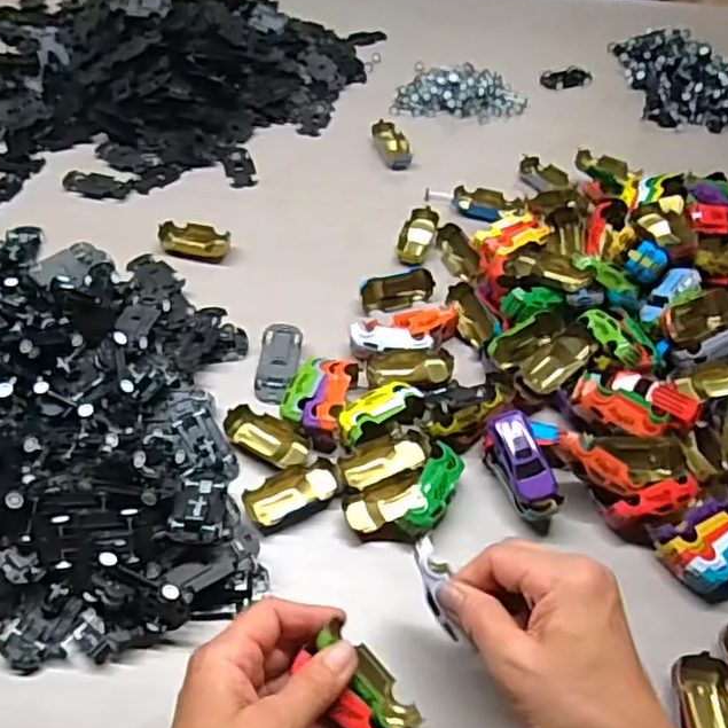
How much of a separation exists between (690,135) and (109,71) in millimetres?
635

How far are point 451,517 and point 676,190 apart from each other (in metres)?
0.374

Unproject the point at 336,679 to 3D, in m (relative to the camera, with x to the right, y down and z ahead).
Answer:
(-0.013, 0.149, 0.321)

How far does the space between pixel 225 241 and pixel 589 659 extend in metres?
0.450

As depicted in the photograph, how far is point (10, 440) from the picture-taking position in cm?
40.8

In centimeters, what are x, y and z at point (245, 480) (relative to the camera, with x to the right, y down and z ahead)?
(-8.0, 7.9, 45.9)

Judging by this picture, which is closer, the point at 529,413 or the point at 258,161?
the point at 529,413

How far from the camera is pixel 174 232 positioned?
1.994ft

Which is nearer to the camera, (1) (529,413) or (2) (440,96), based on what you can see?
(1) (529,413)

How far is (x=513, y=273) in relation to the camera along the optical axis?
57.0 cm

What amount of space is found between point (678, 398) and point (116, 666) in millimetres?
407

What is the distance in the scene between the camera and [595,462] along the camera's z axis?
0.442m

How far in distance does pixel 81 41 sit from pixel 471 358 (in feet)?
1.751

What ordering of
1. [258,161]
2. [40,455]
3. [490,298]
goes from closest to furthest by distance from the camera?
[40,455] < [490,298] < [258,161]

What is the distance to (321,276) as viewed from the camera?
59.5cm

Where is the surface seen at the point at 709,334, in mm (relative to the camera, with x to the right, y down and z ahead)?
(264, -23, 541)

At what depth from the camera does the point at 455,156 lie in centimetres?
72.3

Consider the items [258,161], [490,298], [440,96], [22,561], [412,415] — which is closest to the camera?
[22,561]

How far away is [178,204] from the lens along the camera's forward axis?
0.649 m

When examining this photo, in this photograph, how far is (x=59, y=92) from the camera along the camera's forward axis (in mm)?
709

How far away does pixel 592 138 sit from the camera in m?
0.775

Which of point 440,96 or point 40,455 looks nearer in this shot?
point 40,455

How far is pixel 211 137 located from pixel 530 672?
0.596 m
